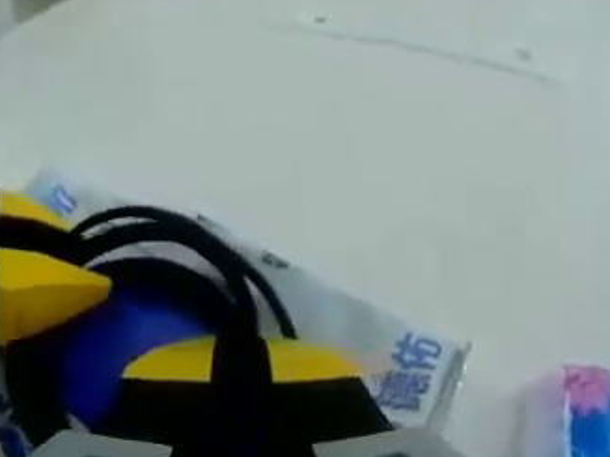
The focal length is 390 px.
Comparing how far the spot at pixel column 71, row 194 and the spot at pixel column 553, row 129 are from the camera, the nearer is the spot at pixel column 71, row 194.
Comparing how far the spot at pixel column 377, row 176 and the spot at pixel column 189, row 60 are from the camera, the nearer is the spot at pixel column 377, row 176.
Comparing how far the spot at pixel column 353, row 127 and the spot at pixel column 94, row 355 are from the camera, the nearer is the spot at pixel column 94, row 355.
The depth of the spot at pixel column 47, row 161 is 0.224 m.
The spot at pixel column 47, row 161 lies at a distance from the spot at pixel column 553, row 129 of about 0.344 m.
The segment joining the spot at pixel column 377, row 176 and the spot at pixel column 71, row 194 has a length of 0.160 m.
